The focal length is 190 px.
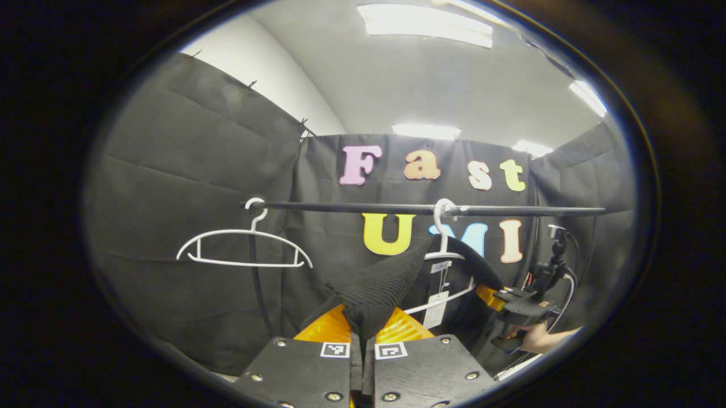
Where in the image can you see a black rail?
(397,208)

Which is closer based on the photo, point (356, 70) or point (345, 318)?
point (345, 318)

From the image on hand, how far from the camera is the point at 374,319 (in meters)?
0.09

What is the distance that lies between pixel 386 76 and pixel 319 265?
8.732ft

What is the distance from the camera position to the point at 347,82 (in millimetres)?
2102

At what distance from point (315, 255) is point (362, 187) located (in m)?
0.57

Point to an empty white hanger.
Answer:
[244,249]

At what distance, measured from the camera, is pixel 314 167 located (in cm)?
125.8

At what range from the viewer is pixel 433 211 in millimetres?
268

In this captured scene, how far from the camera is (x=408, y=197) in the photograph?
1.08m

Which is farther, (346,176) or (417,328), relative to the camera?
(346,176)

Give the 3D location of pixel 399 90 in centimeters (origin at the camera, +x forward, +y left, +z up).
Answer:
(210.8, -53.6, 192.5)

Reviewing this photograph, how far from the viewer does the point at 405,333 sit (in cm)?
7.9

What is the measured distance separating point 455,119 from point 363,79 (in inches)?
63.04

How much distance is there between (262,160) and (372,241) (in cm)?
87.9

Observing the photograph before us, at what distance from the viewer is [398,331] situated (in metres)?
0.08

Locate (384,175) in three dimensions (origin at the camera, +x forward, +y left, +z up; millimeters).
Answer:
(1156, -146, 221)

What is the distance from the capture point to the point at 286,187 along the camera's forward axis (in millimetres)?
1171

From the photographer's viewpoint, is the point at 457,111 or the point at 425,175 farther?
the point at 457,111
